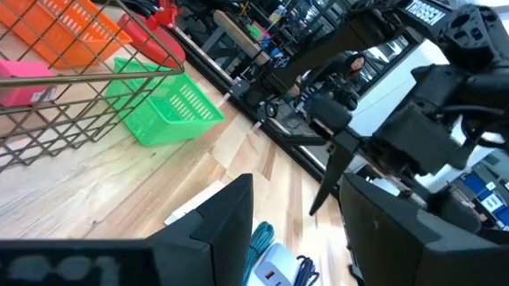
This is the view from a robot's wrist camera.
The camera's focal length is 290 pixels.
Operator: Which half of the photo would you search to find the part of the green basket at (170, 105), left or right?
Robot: Left.
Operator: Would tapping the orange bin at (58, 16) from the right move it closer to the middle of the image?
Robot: No.
